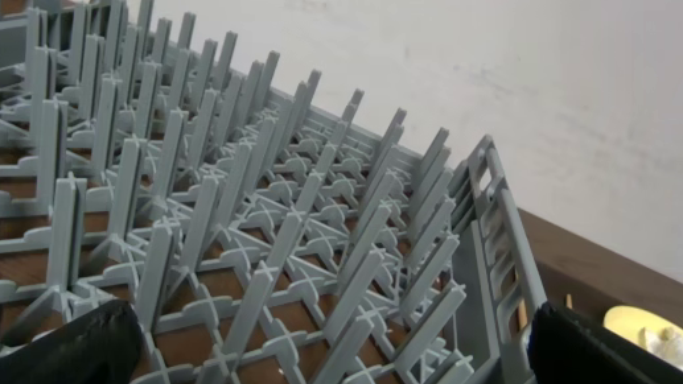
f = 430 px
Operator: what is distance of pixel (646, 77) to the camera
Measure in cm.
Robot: About 52.5 cm.
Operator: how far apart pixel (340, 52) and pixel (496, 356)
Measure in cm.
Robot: About 43.1 cm.
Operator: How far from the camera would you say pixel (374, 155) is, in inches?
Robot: About 21.1 in.
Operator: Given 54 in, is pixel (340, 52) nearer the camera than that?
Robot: Yes.
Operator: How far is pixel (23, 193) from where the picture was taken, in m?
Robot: About 0.291 m.
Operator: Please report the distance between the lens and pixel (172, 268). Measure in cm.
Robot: About 28.4 cm.
